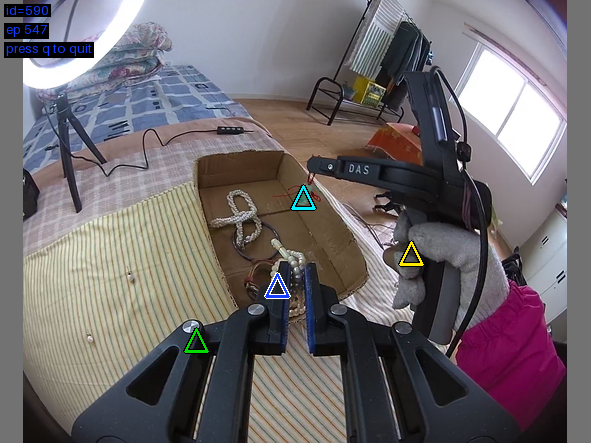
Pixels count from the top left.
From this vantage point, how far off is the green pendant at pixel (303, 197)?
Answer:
23.0 centimetres or so.
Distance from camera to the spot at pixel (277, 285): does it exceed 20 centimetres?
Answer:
no
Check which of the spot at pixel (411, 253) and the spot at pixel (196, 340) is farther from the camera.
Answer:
My answer is the spot at pixel (411, 253).
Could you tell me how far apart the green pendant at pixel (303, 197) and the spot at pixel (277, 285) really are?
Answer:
Straight line: 14.7 centimetres.
